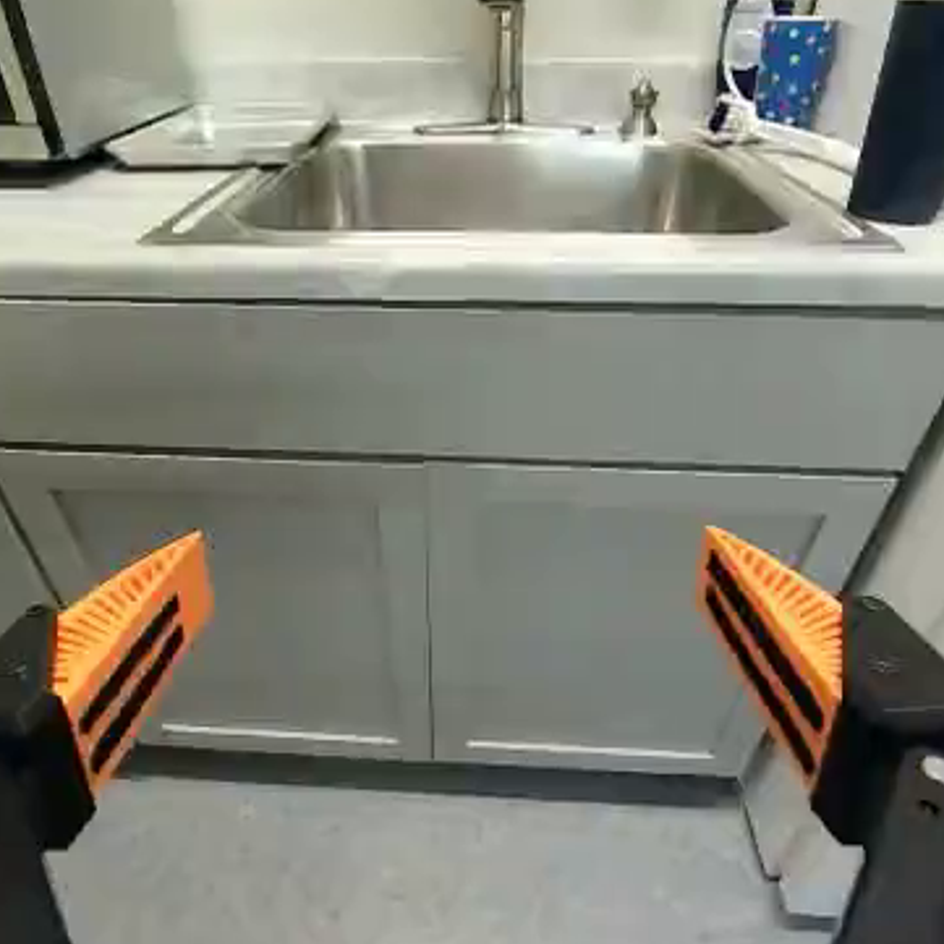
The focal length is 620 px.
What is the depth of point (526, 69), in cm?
94.3
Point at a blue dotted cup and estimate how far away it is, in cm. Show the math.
Position in the image: (798, 43)
Opposite edges: (761, 63), (828, 75)
Apparent span = √((828 − 761)² + (75 − 63)²) = 68 px
Physical span ≈ 8.5 cm
Depth = focal length × physical span / apparent span = 620 × 8.5 / 68 = 77.5 cm
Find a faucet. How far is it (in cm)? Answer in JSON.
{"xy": [508, 100], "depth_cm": 87.3}
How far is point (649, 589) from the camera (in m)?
0.716
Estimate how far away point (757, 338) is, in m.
0.519
